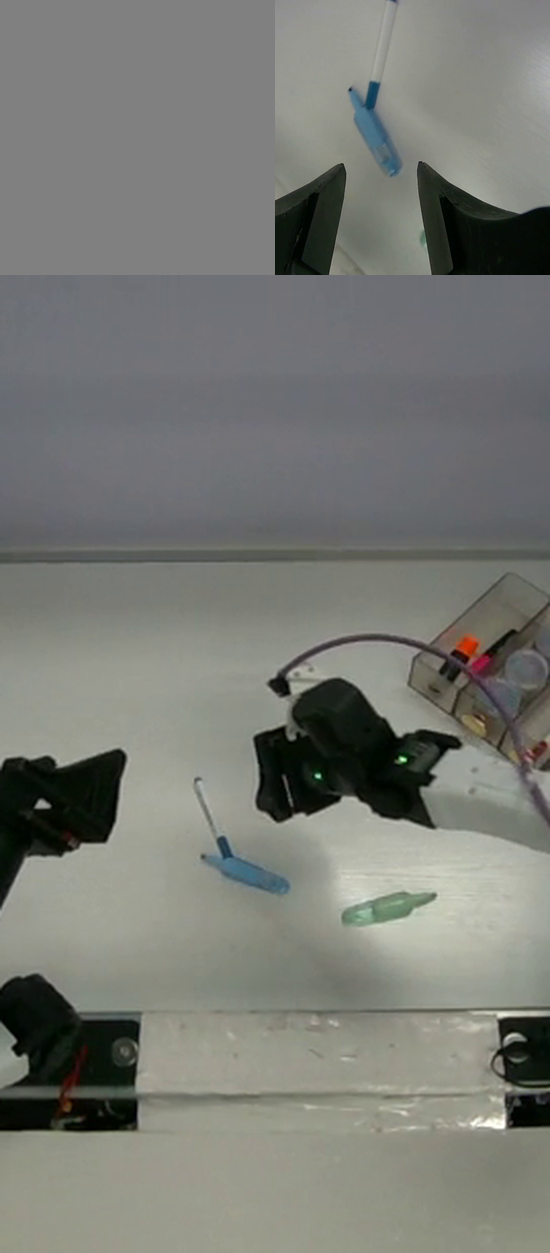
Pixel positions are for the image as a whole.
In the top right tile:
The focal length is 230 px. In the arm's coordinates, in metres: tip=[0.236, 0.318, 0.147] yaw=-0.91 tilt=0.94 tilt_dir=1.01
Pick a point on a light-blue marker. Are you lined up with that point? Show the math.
Light-blue marker: at (377, 140)
Spot straight below the gripper: (428, 154)
Gap right in the picture ≈ -0.058 m
Gap up in the picture ≈ 0.016 m
Picture right, in the arm's axes = (cos(yaw), sin(yaw)) = (cos(-0.91), sin(-0.91)) = (0.614, -0.790)
Picture up, in the arm's axes = (-sin(yaw), cos(yaw)) = (0.790, 0.614)
Move = gap right × picture right + gap up × picture up = -0.058 × (0.614, -0.790) + 0.016 × (0.790, 0.614) = (-0.023, 0.056) m
Goal = tip + move = (0.236, 0.318) + (-0.023, 0.056) = (0.213, 0.374) m
Length of the move = √((-0.023)² + 0.056²) = 0.061 m
Lined up (within 0.02 m)? 0.061 ≥ 0.02, so no
